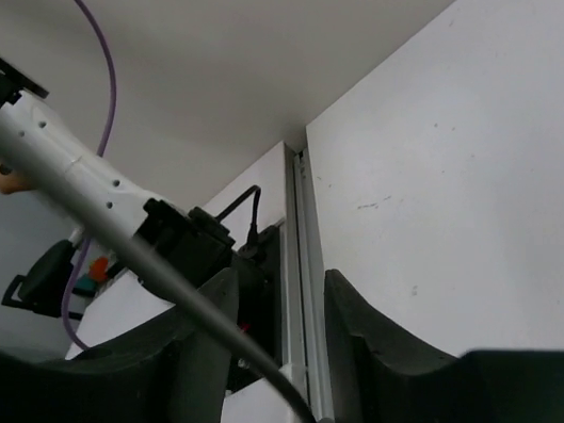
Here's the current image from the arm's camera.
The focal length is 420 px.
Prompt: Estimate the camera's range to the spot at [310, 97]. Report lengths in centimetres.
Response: 63.5 centimetres

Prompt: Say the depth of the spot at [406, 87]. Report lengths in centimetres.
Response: 51.1 centimetres

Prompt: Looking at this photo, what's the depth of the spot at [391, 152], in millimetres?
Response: 455 millimetres

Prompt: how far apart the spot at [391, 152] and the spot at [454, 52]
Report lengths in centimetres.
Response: 14.6 centimetres

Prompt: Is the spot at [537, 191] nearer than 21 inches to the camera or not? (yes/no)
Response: Yes

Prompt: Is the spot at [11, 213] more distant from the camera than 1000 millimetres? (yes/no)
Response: Yes

